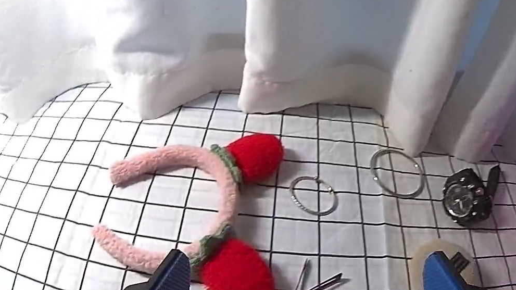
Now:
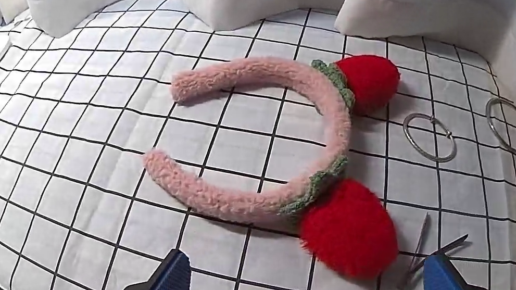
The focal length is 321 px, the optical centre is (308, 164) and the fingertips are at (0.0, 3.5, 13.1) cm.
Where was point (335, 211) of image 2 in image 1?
[221, 264]
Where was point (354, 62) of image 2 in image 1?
[242, 143]
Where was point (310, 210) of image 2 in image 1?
[205, 264]
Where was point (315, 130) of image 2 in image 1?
[216, 200]
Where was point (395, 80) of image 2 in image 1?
[279, 152]
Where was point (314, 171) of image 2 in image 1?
[205, 235]
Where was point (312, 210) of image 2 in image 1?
[206, 263]
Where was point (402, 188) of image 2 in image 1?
[285, 240]
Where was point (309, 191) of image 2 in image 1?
[201, 250]
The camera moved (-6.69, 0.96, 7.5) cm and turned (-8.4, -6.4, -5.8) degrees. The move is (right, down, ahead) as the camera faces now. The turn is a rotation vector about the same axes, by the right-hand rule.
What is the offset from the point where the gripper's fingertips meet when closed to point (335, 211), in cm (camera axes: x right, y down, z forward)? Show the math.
Match in image 1: (221, 264)
Lens distortion: too large to triangulate
Depth by eye ≈ 19.5 cm
Right of the camera = (x − centre x) × depth / focal length = (335 − 308) × 19.5 / 321 = 1.6 cm
Down from the camera = (y − centre y) × depth / focal length = (211 − 164) × 19.5 / 321 = 2.9 cm
Offset = (right, down, depth) − fingertips = (1.6, 2.9, 19.5) − (0.0, 3.5, 13.1) = (1.6, -0.6, 6.4) cm
If I closed now, would that point be between the fingertips? no
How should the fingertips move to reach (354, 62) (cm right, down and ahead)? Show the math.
Match in image 1: (242, 143)
Lens distortion: small
Without the rotation = (242, 143) rotated by (8.4, 6.4, 5.8) degrees = (283, 91)
Shift in x = 283 − 354 = -71 px
Pixels from centre = 283 − 308 = -25 px
Depth = (focal length × move right − pixels from centre × move ahead) / shift = (321 × (-6.69) − (-25) × 7.5) / (-71) = (-2147.49 − (-187.5)) / (-71) = -1959.99 / (-71) = 27.6 cm
Right of the camera ≈ 4.1 cm
Down from the camera ≈ -9.2 cm
Offset = (right, down, depth) − fingertips = (4.1, -9.2, 27.6) − (0.0, 3.5, 13.1) = (4.1, -12.7, 14.5) cm
If I closed now, would that point be between the fingertips? no
